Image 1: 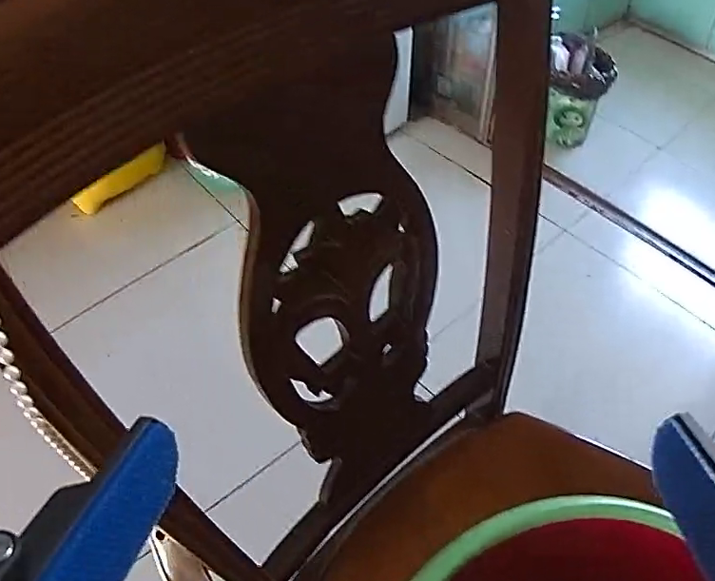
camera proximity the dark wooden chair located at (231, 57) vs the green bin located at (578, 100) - the dark wooden chair
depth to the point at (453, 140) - 1.68 m
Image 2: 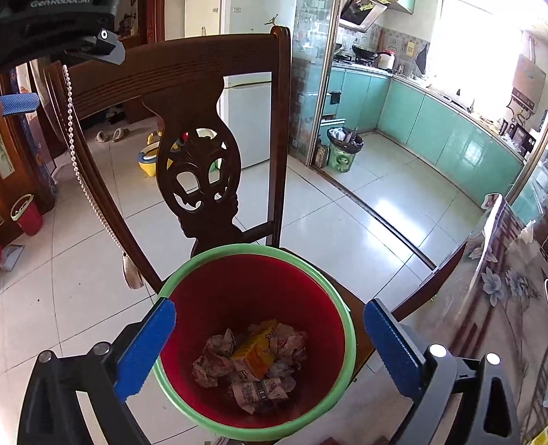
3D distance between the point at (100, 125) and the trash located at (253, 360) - 3.40 m
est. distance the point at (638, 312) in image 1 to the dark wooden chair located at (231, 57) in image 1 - 1.23 m
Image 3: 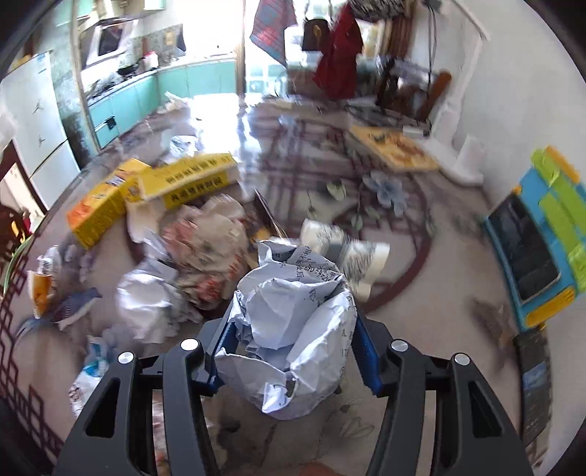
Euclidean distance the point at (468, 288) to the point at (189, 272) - 0.28 m
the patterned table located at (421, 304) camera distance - 0.19 m
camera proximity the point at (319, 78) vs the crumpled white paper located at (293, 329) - the crumpled white paper located at (293, 329)
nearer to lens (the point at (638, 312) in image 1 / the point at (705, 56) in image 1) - the point at (638, 312) in image 1
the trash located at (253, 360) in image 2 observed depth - 0.33 m
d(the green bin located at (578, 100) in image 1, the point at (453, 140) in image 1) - 0.39 m
